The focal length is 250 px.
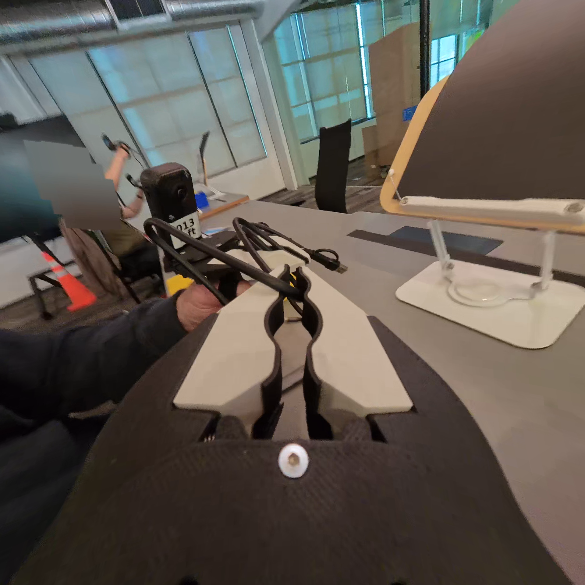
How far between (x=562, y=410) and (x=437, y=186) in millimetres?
307

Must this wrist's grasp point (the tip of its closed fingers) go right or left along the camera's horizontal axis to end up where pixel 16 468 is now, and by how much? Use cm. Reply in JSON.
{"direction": "left", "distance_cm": 25.1}

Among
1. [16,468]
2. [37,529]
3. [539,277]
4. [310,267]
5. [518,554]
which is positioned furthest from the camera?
[310,267]

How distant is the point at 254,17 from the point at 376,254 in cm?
534.7

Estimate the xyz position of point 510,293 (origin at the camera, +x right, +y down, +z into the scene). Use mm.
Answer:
(350, 1, 394)

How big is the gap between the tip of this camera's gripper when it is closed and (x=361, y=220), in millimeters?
798

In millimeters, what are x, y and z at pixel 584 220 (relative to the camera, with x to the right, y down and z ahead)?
(285, -70, 239)

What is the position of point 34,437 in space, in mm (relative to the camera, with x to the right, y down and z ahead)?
(-282, 159, 269)

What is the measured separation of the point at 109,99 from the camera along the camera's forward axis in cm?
371.0

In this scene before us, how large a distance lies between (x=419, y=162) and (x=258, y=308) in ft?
1.409

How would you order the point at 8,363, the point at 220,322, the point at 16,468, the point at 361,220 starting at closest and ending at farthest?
1. the point at 220,322
2. the point at 16,468
3. the point at 8,363
4. the point at 361,220

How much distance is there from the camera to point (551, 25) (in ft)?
1.033

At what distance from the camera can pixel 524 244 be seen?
0.500 metres

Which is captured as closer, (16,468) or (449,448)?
(449,448)

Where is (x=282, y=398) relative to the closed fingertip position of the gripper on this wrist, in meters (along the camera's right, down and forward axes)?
(-0.015, 0.172, 0.211)

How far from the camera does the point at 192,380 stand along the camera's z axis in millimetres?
70

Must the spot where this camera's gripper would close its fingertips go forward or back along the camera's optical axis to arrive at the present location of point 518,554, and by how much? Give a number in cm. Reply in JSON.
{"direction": "back", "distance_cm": 11.1}

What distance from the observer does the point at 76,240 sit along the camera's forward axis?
75.72 inches

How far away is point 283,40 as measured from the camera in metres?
4.416

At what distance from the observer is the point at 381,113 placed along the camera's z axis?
11.266 feet

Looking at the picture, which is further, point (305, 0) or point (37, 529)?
point (305, 0)

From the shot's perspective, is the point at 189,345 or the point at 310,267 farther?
the point at 310,267

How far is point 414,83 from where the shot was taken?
3005mm

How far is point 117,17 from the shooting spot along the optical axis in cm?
294.3

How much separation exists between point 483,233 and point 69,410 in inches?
33.06

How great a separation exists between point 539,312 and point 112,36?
562.0 cm

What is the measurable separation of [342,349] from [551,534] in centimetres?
27.6
